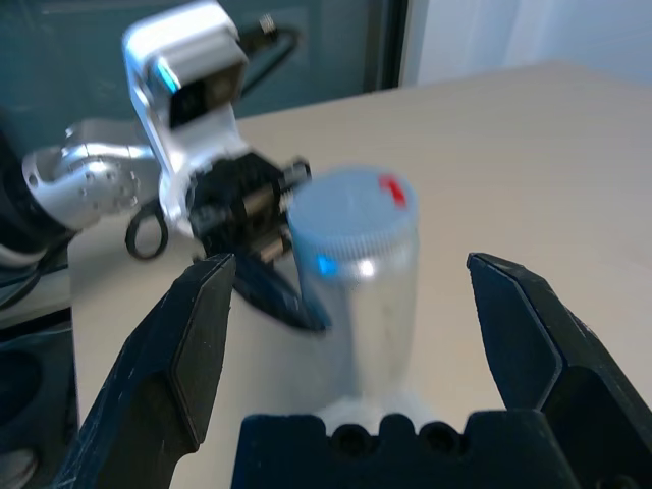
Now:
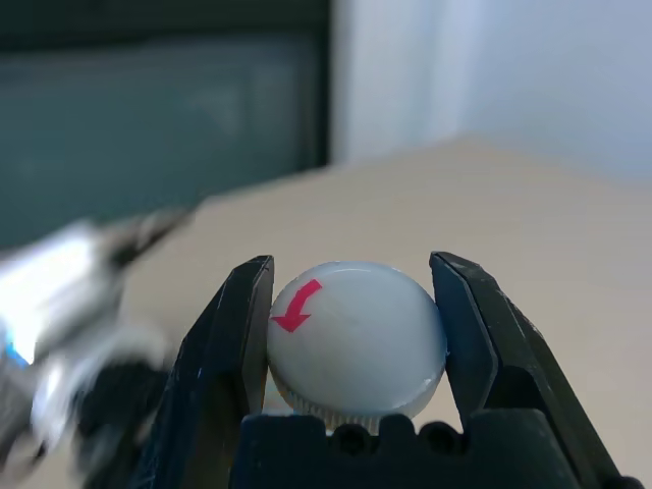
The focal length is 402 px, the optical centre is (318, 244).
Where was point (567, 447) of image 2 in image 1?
on the gripper
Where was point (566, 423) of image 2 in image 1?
on the gripper
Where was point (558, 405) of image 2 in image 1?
on the gripper
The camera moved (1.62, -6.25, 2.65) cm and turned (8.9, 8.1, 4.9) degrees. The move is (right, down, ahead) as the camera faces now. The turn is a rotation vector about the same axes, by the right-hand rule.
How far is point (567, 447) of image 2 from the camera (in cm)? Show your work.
In image 1: it moves with the camera, so can't triangulate
Estimated depth ≈ 6.4 cm
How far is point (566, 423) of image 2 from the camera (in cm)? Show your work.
In image 1: it moves with the camera, so can't triangulate
Estimated depth ≈ 6.8 cm
